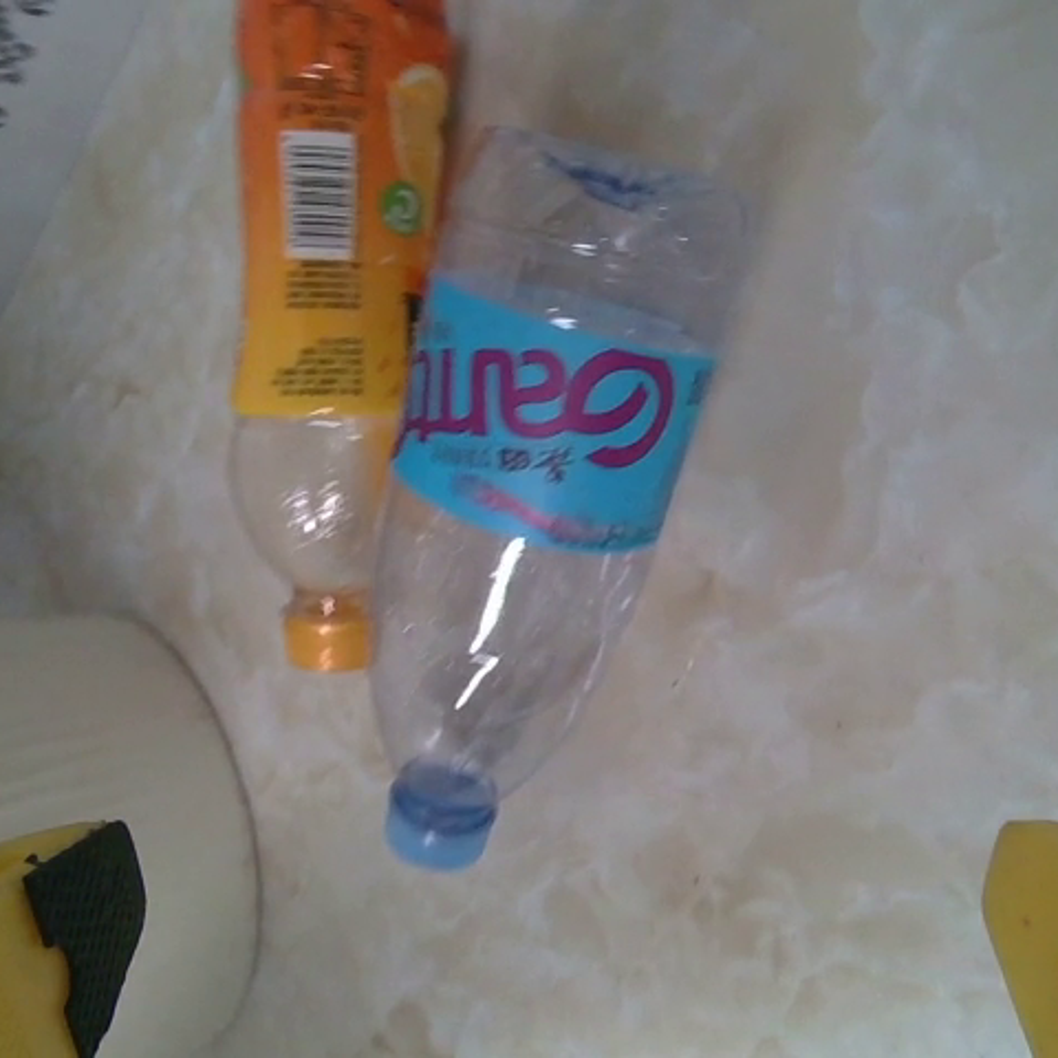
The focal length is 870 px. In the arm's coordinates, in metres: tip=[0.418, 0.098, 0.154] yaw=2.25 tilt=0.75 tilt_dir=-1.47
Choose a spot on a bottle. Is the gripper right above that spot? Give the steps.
Bottle: pixel (589, 270)
Where the gripper would land: (926, 652)
Error right in the image ~ -0.051 m
Error up in the image ~ 0.085 m
Image right, in the arm's axes = (cos(yaw), sin(yaw)) = (cos(2.25), sin(2.25)) = (-0.628, 0.778)
Image up, in the arm's axes = (-sin(yaw), cos(yaw)) = (-0.778, -0.628)
Move = error right * image right + error up * image up = -0.051 * (-0.628, 0.778) + 0.085 * (-0.778, -0.628) = (-0.034, -0.093) m
Goal = tip + move = (0.418, 0.098) + (-0.034, -0.093) = (0.384, 0.005) m
Length of the move = sqrt((-0.034)**2 + (-0.093)**2) = 0.099 m
Lined up (within 0.02 m)? 0.099 >= 0.02, so no
